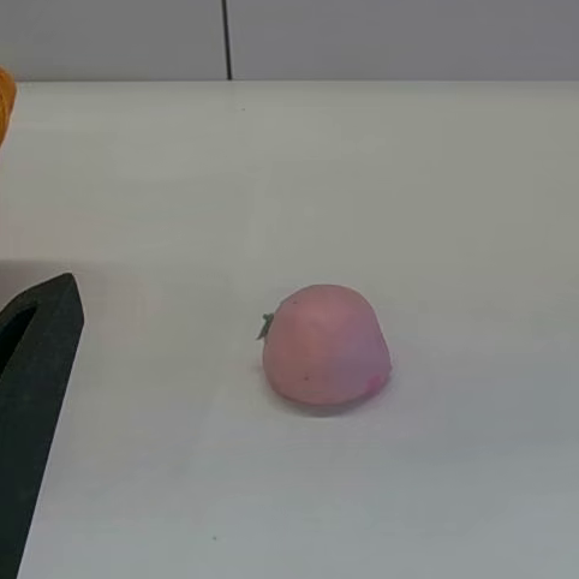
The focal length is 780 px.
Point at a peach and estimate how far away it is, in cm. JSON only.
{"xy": [326, 347], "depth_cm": 35.1}
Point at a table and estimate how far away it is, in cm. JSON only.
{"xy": [495, 563], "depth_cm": 31.3}
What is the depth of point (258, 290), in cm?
45.8
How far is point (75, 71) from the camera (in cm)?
70.0
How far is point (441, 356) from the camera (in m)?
0.410
